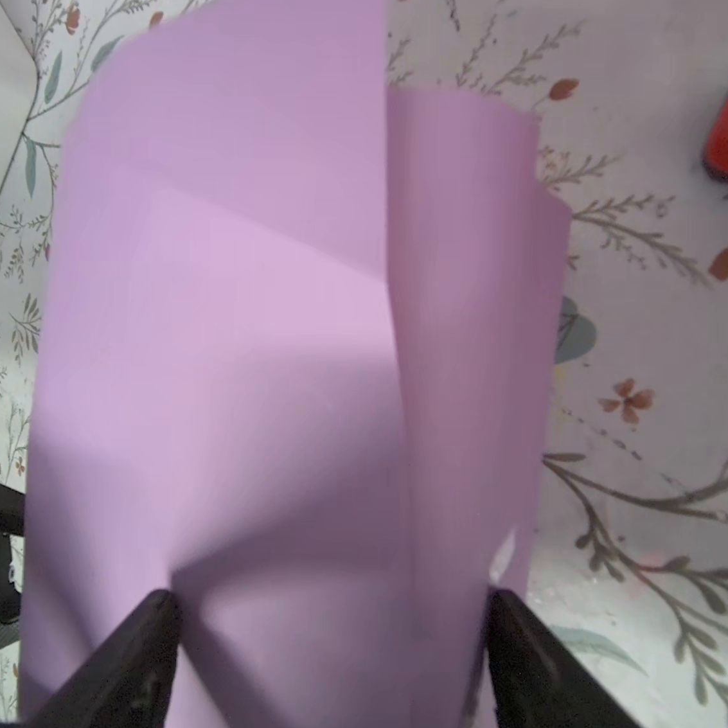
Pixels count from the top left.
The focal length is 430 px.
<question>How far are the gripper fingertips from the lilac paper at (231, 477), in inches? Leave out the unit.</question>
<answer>1.6</answer>
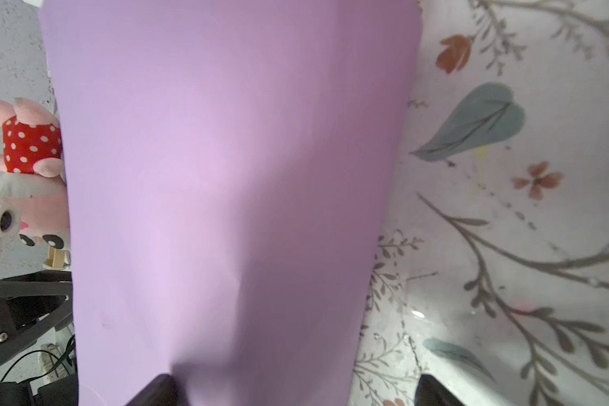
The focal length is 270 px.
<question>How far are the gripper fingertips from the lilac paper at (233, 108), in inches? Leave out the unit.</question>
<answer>3.4</answer>
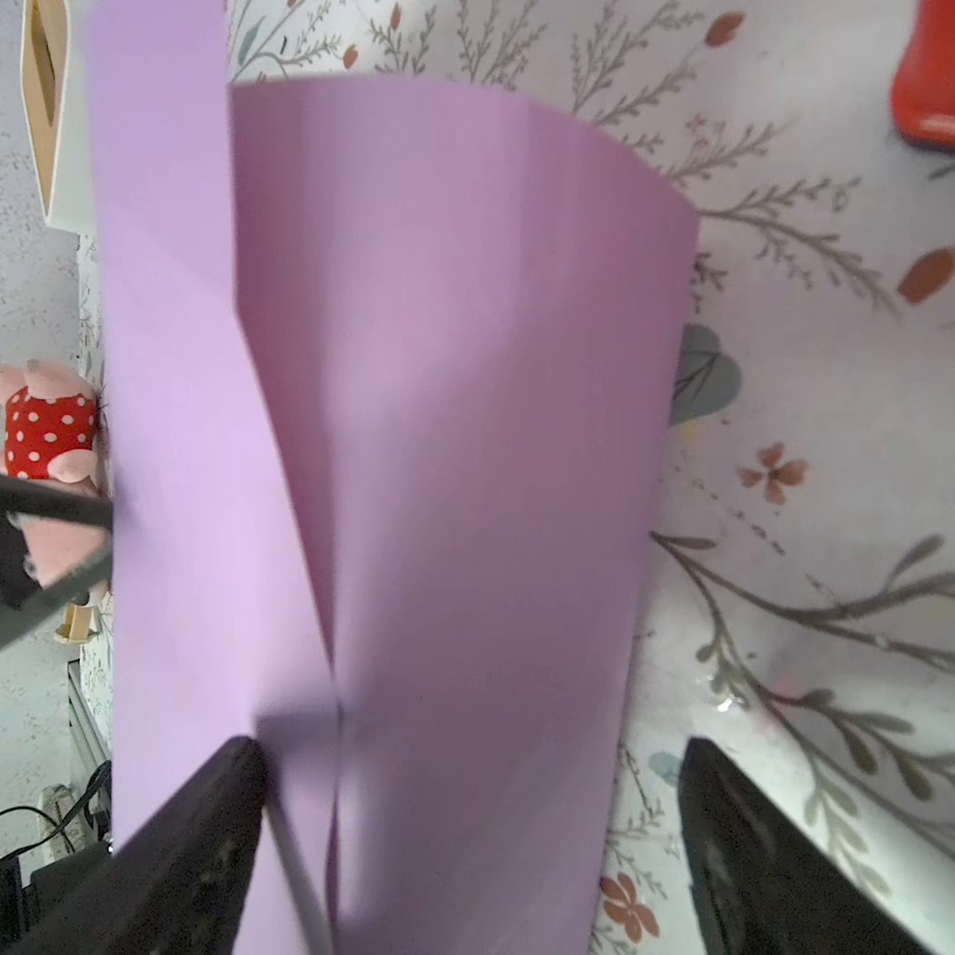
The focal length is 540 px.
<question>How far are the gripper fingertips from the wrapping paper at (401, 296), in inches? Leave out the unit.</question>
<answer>3.0</answer>
